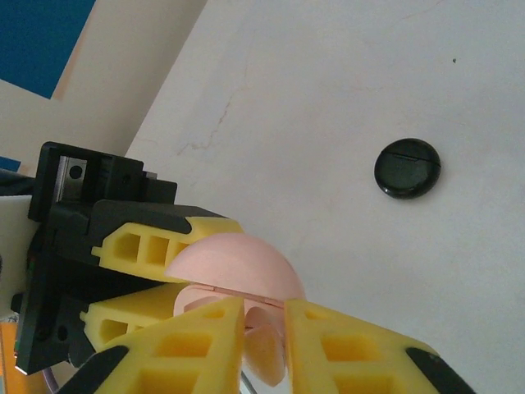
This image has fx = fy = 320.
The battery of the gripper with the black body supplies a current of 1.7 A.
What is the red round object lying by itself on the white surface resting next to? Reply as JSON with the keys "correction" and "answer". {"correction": "The round object lying by itself is black, not red.", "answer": "Nothing is right next to it; it lies alone on the white surface."}
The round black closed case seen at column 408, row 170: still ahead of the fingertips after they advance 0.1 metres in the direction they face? Yes.
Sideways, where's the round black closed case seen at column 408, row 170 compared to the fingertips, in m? Right by 0.111 metres.
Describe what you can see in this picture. Yellow gripper fingers, including those of a second black-bodied gripper, are around a rounded pink case that looks partly open, above a white surface where a round black object lies.
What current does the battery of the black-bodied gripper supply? 1.7 A
